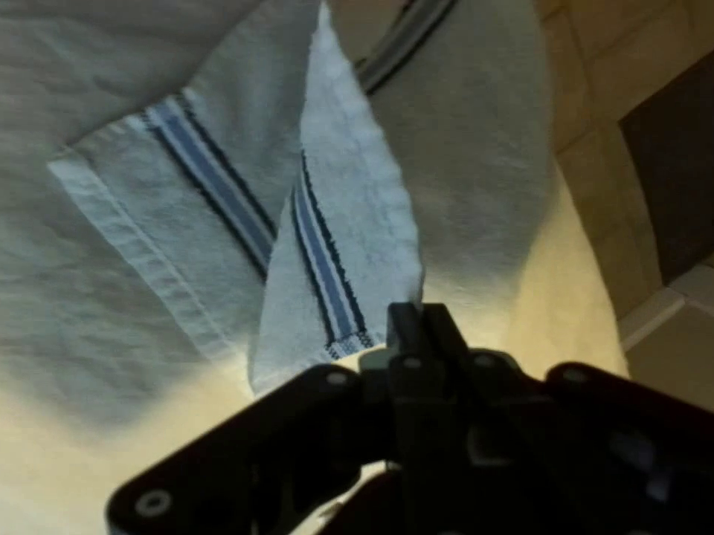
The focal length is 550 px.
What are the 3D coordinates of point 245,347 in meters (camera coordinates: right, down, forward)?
(-0.050, 0.036, 0.243)

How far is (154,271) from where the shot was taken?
0.714ft

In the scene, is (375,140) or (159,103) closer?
(375,140)

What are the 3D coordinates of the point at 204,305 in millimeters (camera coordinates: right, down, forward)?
(-65, 16, 230)

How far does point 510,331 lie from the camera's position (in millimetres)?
297

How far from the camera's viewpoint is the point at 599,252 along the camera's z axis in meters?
1.561

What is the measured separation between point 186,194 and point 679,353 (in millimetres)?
1724

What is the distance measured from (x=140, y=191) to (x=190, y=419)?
114 mm

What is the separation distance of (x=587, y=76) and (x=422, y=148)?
1278mm

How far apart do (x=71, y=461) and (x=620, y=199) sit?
1.544 m

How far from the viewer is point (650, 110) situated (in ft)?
4.709

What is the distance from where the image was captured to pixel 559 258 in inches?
11.65

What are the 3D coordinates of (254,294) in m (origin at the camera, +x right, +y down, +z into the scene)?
(-0.044, 0.012, 0.233)

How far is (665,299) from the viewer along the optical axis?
1.702 metres

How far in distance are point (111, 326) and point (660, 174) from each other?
1618 mm

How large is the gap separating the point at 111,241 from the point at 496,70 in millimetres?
173

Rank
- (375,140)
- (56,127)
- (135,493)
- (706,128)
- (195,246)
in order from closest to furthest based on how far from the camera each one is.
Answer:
(135,493)
(375,140)
(56,127)
(195,246)
(706,128)

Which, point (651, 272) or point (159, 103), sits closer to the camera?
point (159, 103)

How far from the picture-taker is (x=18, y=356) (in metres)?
0.218

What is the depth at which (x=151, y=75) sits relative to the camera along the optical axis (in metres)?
0.190

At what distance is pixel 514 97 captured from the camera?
241 mm

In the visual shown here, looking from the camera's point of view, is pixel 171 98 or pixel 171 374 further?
pixel 171 374

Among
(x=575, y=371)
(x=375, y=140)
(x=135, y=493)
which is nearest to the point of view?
(x=135, y=493)
